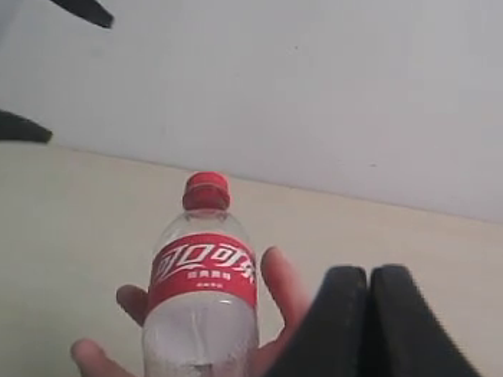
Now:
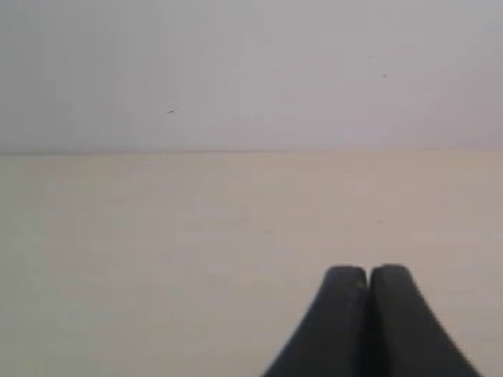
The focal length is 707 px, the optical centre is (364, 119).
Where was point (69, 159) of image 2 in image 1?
[284, 193]
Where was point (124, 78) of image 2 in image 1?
[339, 131]
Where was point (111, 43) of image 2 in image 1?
[334, 101]
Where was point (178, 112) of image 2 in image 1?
[380, 168]
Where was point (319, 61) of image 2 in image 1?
out of view
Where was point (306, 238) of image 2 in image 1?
[478, 317]
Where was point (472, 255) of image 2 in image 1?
out of view
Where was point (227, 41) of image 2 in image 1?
[433, 113]
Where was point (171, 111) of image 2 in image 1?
[374, 166]
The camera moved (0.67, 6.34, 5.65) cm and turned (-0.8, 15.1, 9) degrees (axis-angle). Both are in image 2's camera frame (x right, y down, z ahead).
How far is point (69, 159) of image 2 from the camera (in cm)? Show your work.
Same point in image 1: (284, 193)
Lens distortion: small
With the camera's turn undone = (284, 193) rotated by (0.8, -15.1, -9) degrees = (99, 215)
Disparity in y = 215 - 159 = 56 px
Pixels from centre = 215 - 119 = 96 px
Depth = (focal length * move down - pixels from centre * move ahead) / disparity = (707 * 6.34 - 96 * 5.65) / 56 = (4482.38 - 542.4) / 56 = 3939.98 / 56 = 70.4 cm
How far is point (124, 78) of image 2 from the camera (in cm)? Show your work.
Same point in image 1: (339, 131)
Lens distortion: small
With the camera's turn undone = (339, 131) rotated by (0.8, -15.1, -9) degrees = (149, 140)
Disparity in y = 140 - 78 = 62 px
Pixels from centre = 140 - 119 = 21 px
Depth = (focal length * move down - pixels from centre * move ahead) / disparity = (707 * 6.34 - 21 * 5.65) / 62 = (4482.38 - 118.65) / 62 = 4363.73 / 62 = 70.4 cm
